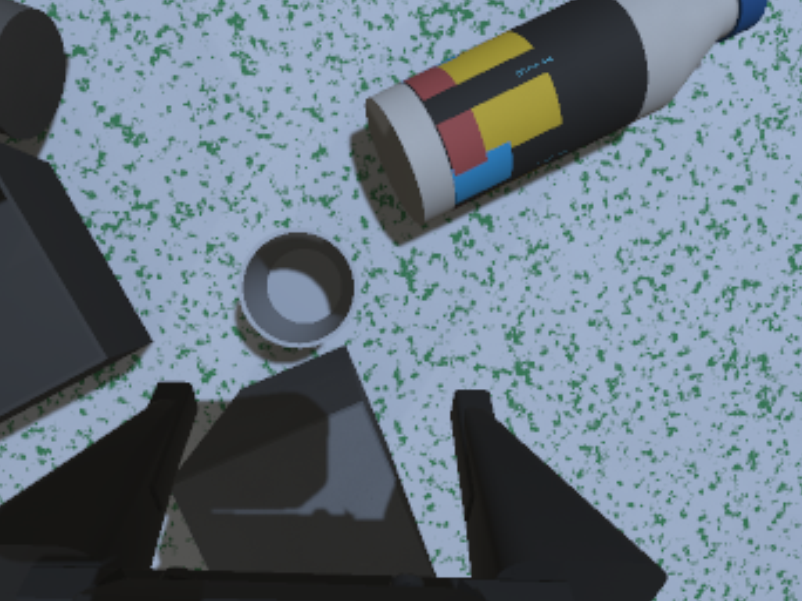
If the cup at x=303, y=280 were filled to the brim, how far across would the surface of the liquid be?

4.5 cm

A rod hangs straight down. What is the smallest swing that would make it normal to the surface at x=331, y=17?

0°

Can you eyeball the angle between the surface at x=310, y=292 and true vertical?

90°

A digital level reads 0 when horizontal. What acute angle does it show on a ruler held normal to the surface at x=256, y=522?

90°

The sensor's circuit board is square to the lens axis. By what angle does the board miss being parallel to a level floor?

8°

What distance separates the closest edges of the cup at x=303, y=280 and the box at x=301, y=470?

1.2 cm

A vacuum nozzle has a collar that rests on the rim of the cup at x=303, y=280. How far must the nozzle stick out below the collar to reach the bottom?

5.9 cm

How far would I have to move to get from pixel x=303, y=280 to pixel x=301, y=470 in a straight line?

14.2 cm

